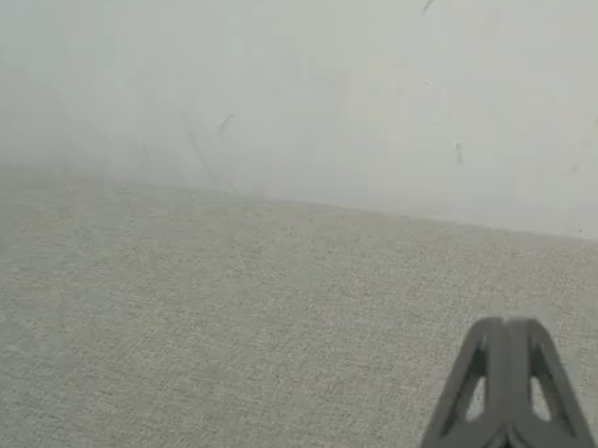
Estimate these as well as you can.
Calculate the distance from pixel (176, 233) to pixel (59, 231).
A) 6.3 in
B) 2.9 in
B)
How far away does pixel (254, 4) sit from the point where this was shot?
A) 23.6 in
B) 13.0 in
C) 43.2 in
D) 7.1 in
A)
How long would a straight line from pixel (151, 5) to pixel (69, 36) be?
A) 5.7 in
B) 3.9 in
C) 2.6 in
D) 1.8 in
B)
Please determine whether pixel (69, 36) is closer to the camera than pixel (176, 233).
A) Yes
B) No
B)
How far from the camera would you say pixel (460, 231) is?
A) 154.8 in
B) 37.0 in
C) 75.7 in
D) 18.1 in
D)
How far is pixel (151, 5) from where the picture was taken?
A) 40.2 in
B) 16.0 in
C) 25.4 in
C)
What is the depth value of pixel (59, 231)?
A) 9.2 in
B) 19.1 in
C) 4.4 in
B)
